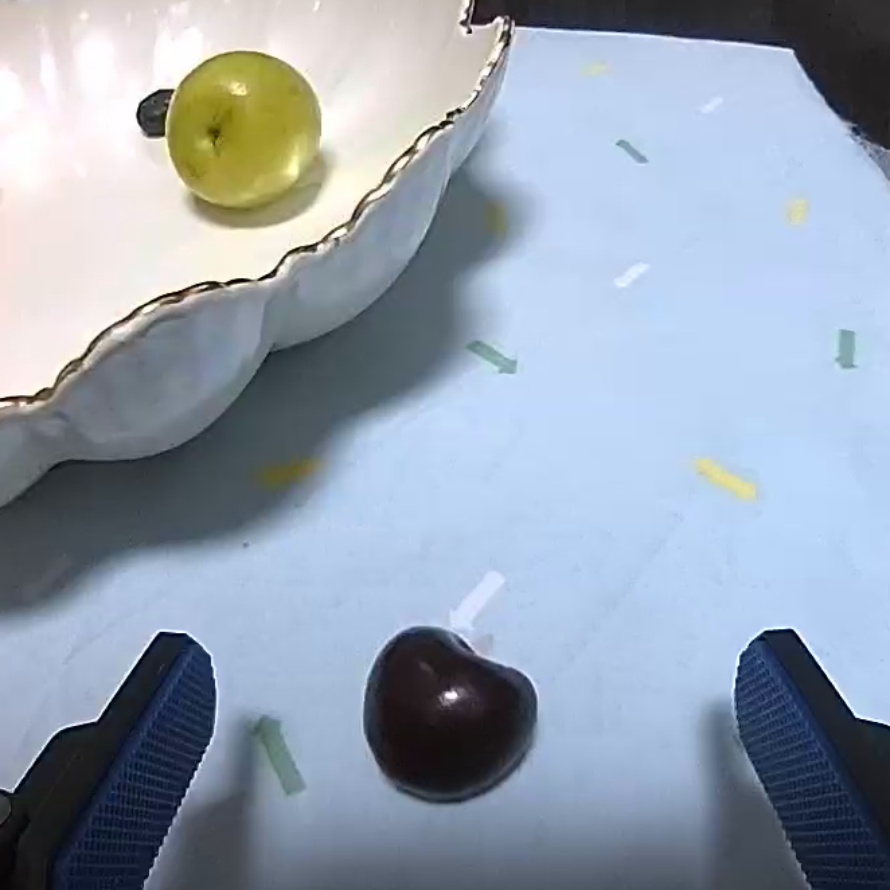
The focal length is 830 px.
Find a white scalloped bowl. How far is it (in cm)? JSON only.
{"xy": [92, 229], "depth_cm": 24.8}
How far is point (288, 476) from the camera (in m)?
0.185
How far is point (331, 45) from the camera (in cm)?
27.4
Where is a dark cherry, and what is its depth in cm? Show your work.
Position in the image: (449, 721)
Edge pixels: (370, 676), (517, 764)
Apparent size = √((517 − 370)² + (764 − 676)²) = 171 px
True size ≈ 2.8 cm
Depth = focal length × true size ÷ apparent size = 830 × 2.8 ÷ 171 = 13.6 cm
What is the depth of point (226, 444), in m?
0.193
